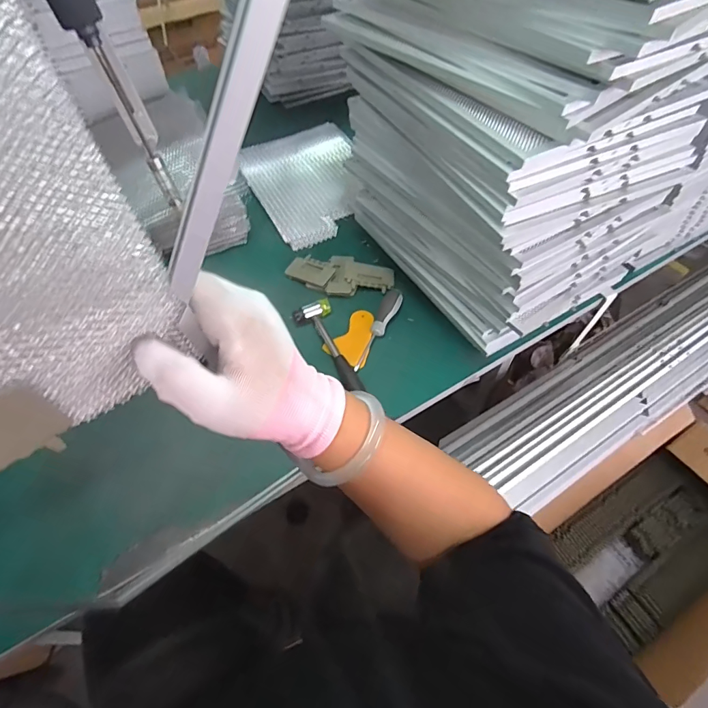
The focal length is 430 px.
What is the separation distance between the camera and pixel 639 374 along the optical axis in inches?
30.12

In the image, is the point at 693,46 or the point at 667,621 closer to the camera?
the point at 693,46

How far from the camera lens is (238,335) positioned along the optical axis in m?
0.231

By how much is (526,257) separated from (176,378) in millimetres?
385

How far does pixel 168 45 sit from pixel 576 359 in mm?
2229

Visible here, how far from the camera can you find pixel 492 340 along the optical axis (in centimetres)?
56.4

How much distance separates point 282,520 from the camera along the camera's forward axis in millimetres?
1180

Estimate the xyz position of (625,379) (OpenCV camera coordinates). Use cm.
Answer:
(48.5, 4.6, 76.1)

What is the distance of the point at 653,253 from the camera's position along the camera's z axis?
74.2cm

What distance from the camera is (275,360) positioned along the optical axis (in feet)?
0.818

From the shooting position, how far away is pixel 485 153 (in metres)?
0.412

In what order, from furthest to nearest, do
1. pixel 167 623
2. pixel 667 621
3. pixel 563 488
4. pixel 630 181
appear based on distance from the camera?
pixel 667 621
pixel 563 488
pixel 167 623
pixel 630 181

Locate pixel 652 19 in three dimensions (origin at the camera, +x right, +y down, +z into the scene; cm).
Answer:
(20.6, -23.1, 29.3)

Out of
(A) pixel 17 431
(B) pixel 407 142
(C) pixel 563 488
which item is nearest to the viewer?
(A) pixel 17 431

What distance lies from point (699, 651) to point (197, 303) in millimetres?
861

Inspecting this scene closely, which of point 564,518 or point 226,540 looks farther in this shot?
point 226,540

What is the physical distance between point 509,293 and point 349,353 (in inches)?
9.71

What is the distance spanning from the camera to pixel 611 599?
85.8cm

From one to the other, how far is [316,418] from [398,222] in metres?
0.439

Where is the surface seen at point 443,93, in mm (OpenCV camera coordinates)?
(94, -275, 449)

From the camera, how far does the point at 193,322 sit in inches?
9.13

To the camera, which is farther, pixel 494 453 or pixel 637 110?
pixel 494 453

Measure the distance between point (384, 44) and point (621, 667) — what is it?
0.605m
